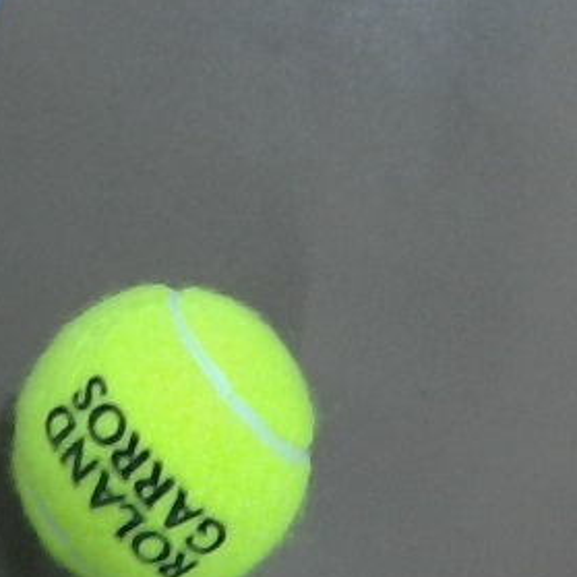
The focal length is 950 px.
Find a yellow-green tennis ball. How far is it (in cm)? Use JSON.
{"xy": [166, 412], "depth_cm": 19.7}
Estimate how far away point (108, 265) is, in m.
0.26
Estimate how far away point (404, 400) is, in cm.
26.0
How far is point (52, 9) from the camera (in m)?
0.27
